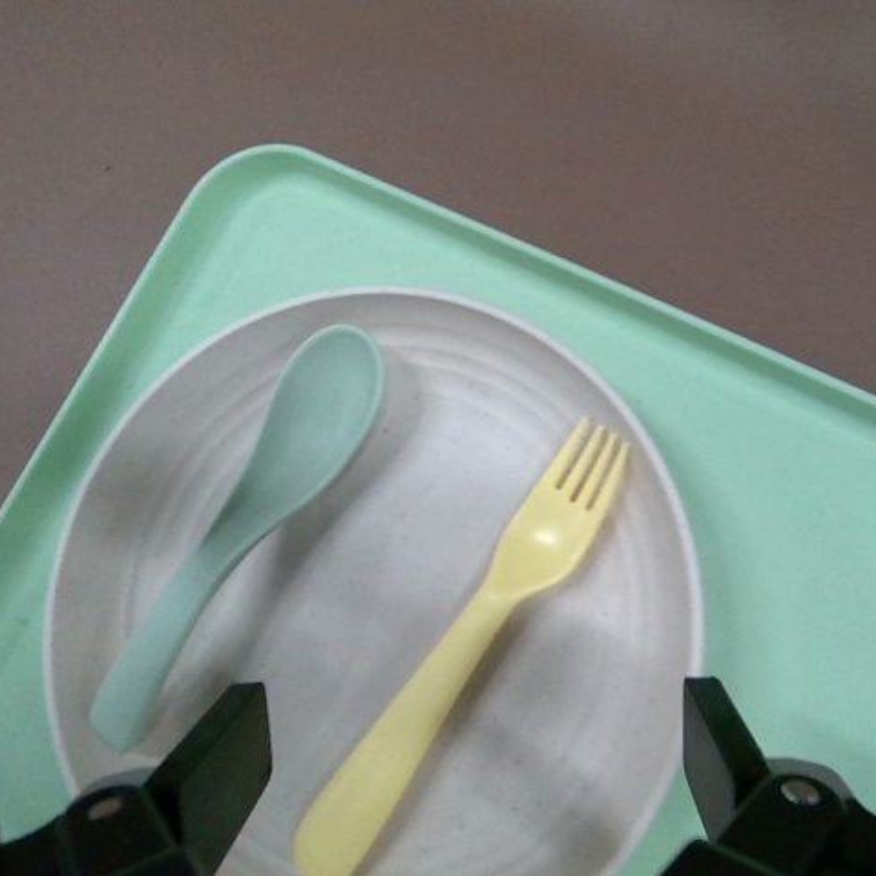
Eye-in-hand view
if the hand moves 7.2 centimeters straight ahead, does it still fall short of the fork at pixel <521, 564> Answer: No.
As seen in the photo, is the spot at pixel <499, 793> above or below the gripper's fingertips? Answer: In the photo, the spot at pixel <499, 793> is below the gripper's fingertips.
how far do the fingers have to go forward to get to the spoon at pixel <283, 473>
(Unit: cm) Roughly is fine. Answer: 7 centimeters.
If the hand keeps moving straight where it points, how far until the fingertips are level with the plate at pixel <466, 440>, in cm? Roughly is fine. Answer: 8 centimeters.
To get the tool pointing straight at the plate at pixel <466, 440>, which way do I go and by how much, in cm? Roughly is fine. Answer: Left by 1 centimeter; up by 5 centimeters.
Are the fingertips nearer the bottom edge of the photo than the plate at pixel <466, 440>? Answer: Yes.
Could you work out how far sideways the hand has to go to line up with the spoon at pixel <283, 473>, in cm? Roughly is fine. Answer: Left by 7 centimeters.
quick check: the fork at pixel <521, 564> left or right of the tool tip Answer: Right.
